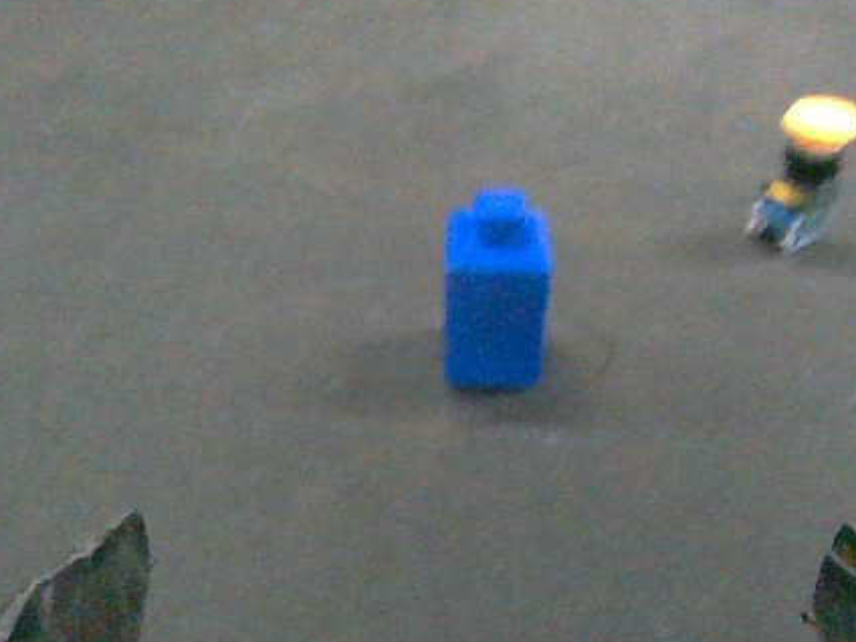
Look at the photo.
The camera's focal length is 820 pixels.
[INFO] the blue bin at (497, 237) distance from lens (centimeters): 35.1
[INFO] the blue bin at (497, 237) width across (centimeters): 4.4
